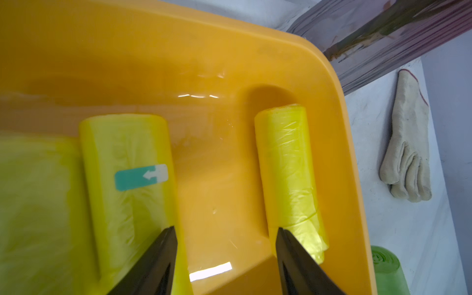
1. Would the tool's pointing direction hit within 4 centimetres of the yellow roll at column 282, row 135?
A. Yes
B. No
B. No
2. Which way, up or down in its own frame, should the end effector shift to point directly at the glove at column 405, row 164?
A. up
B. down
B. down
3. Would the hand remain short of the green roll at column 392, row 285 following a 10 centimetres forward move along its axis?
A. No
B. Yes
A. No
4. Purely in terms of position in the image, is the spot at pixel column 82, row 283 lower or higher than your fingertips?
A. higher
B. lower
B. lower
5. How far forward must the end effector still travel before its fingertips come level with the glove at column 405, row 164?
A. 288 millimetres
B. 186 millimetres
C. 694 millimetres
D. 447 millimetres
B. 186 millimetres
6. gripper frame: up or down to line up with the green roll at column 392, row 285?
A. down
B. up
A. down
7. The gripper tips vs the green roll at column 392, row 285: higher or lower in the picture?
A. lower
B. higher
B. higher
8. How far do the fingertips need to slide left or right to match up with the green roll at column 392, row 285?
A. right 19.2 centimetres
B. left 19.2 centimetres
A. right 19.2 centimetres
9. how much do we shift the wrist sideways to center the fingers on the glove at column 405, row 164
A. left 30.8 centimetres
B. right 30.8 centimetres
B. right 30.8 centimetres
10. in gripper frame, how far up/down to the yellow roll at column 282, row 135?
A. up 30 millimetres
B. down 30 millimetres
A. up 30 millimetres
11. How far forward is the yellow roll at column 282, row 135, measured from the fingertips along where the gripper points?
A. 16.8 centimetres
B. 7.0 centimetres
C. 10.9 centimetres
B. 7.0 centimetres
